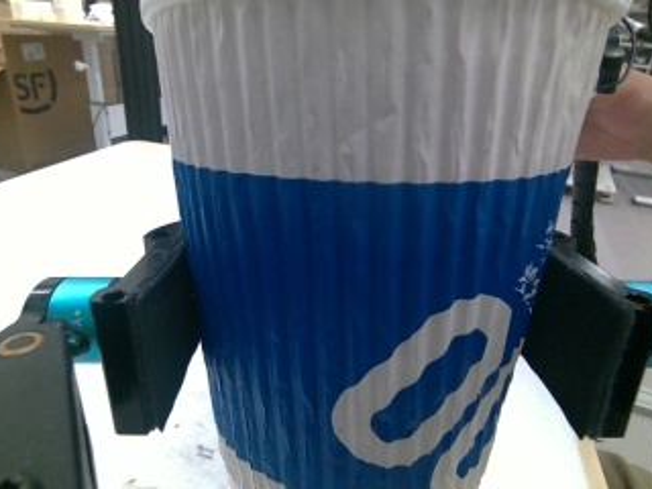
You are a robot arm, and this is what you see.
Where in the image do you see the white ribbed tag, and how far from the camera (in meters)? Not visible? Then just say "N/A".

N/A

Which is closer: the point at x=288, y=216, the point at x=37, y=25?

the point at x=288, y=216

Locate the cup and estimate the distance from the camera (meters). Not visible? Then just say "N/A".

x=369, y=204, 0.058m

